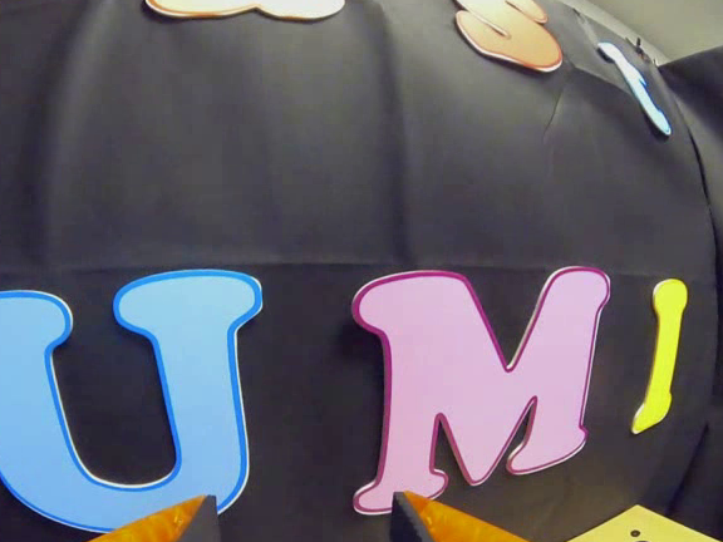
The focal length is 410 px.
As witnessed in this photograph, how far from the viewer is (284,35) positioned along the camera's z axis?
37.4 centimetres

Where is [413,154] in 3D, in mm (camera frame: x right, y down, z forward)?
(57, -140, 408)

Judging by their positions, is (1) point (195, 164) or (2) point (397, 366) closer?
(1) point (195, 164)

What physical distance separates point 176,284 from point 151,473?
8.43 inches

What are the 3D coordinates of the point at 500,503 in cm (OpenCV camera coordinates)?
(20.4, 34.4, 43.6)

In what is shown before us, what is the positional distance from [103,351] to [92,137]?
9.24 inches

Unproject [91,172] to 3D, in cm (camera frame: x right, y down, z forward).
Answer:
(-24.2, -11.5, 30.1)

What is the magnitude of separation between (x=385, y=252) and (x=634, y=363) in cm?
45.9

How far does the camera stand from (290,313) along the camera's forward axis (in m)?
0.360

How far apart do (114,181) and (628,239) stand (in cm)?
65.9

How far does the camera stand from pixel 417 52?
0.424 meters

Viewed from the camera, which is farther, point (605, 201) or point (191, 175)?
point (605, 201)

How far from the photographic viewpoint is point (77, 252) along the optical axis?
0.293m

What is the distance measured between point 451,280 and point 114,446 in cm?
38.5

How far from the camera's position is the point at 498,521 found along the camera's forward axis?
440mm

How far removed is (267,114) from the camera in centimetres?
36.3

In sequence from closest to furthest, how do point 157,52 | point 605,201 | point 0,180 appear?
point 0,180, point 157,52, point 605,201

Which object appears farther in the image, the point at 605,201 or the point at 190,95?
the point at 605,201

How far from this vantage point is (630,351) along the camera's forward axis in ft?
1.661

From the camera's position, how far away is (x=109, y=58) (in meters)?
0.308

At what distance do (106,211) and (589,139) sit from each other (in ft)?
2.055

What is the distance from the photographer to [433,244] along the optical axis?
40.7cm

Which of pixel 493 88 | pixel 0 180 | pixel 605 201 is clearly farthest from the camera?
pixel 605 201
